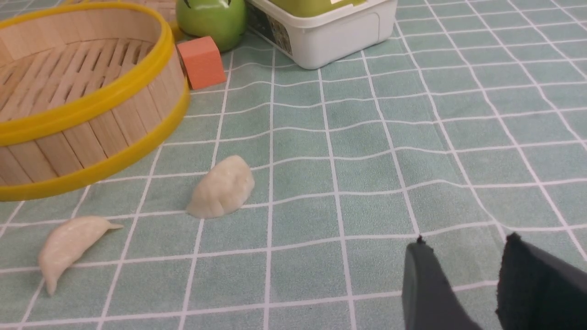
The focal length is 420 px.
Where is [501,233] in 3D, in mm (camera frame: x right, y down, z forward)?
(125, 38, 263)

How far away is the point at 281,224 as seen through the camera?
28.6cm

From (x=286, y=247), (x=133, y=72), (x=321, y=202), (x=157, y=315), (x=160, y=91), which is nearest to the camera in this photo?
(x=157, y=315)

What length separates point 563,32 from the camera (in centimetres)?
44.5

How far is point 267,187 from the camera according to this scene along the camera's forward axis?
1.031 feet

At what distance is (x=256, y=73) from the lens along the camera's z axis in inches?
17.20

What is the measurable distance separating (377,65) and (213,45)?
167 mm

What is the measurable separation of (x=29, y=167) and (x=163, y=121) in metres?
0.11

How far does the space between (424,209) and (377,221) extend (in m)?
0.03

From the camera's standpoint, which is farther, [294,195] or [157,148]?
[157,148]

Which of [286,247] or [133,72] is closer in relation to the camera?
[286,247]

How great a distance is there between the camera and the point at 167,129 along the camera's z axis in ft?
1.22

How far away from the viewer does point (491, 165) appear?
1.012ft

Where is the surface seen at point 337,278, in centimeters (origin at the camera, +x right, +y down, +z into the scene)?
(2.1, 6.3, 24.9)

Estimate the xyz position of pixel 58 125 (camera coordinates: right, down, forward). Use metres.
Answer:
(-0.173, -0.033, 0.296)

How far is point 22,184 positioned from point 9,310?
0.341ft

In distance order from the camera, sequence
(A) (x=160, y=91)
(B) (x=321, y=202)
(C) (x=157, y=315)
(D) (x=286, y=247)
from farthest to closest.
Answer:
(A) (x=160, y=91)
(B) (x=321, y=202)
(D) (x=286, y=247)
(C) (x=157, y=315)

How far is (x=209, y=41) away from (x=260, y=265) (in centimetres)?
25.4

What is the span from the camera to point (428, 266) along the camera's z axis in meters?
0.10

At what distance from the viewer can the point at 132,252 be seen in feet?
0.92

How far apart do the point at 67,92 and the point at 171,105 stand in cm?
10.3

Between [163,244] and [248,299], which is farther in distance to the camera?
[163,244]

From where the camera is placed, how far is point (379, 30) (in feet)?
1.46
